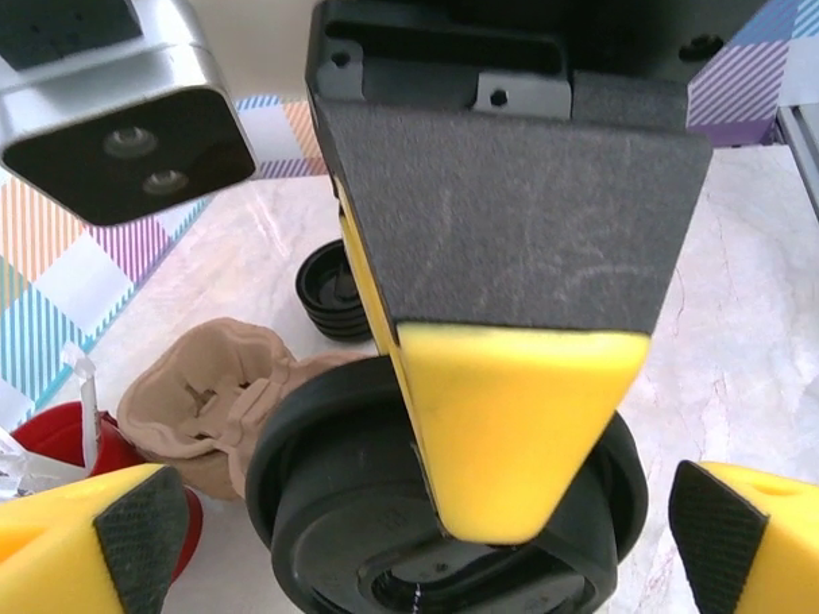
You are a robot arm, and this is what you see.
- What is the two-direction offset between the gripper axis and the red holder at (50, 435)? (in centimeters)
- 25.3 cm left and 17.1 cm down.
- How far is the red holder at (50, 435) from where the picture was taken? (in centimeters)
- 35.6 cm.
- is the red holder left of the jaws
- yes
